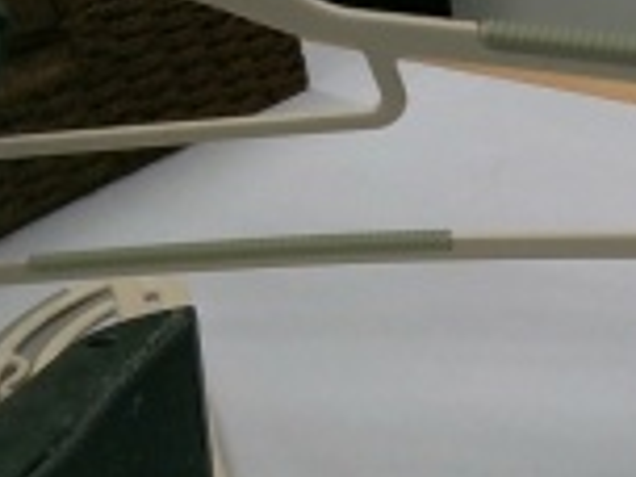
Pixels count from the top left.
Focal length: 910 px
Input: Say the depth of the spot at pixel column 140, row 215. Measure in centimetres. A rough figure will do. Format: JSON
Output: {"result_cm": 51}
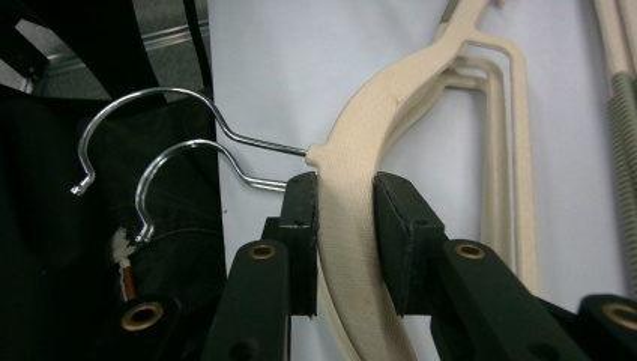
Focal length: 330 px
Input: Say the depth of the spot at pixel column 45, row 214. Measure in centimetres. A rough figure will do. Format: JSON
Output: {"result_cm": 19}
